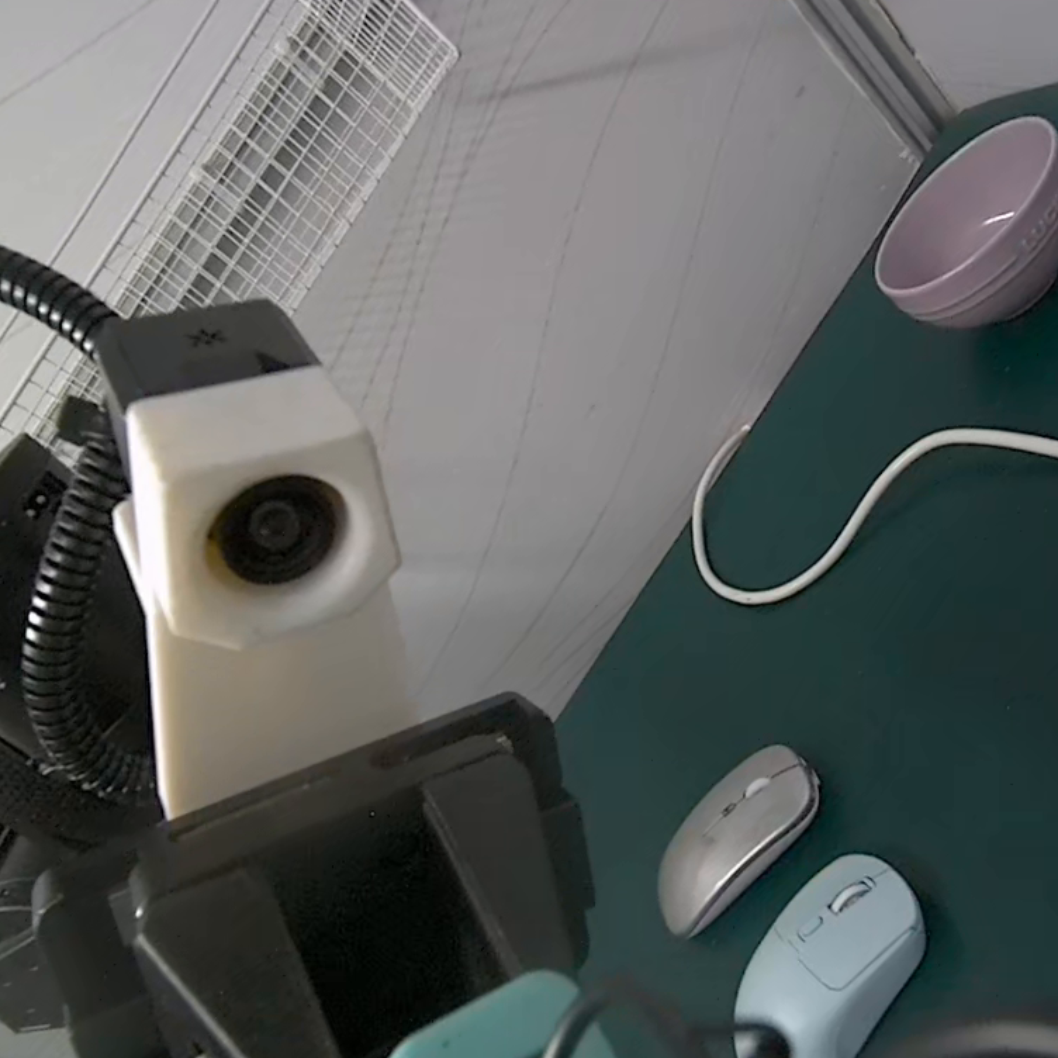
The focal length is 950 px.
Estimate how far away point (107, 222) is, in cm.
59.3
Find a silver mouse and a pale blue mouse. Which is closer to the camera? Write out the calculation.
Silver mouse: at (750, 815), depth ≈ 48.9 cm
Pale blue mouse: at (844, 943), depth ≈ 39.3 cm
Compare the depths: 39.3 < 48.9
Closer to the camera: pale blue mouse
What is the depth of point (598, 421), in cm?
74.4
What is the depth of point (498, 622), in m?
0.760
